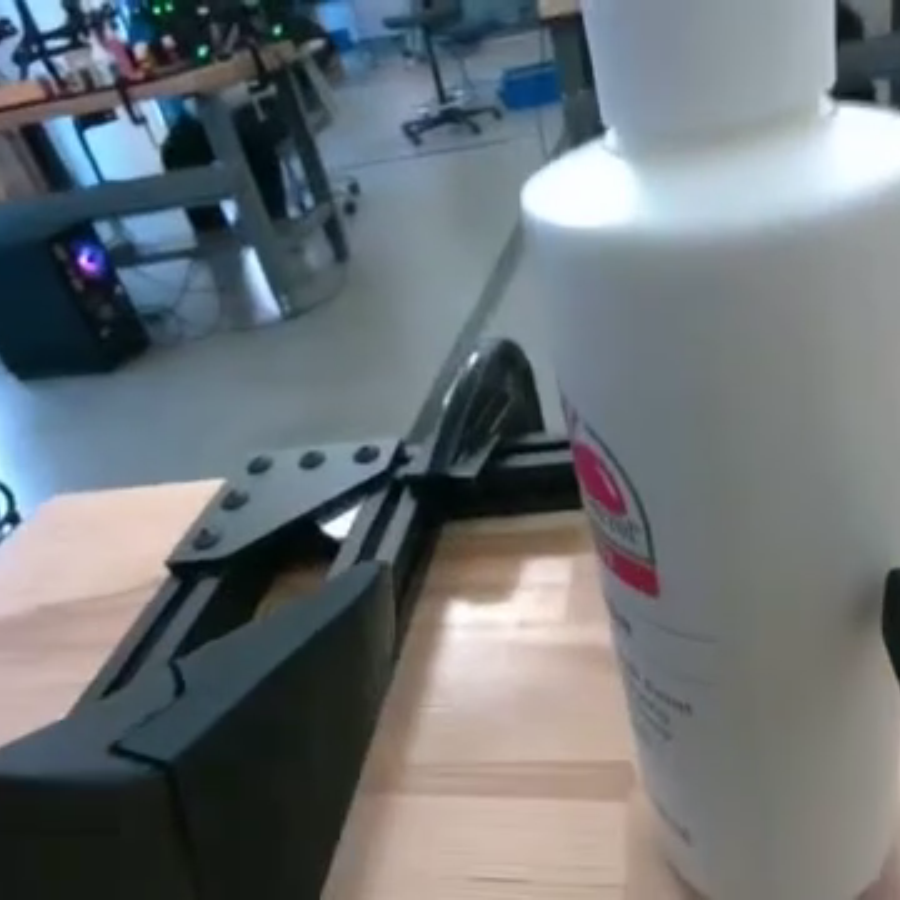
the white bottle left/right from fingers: 1.0 cm right
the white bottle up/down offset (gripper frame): 2.8 cm up
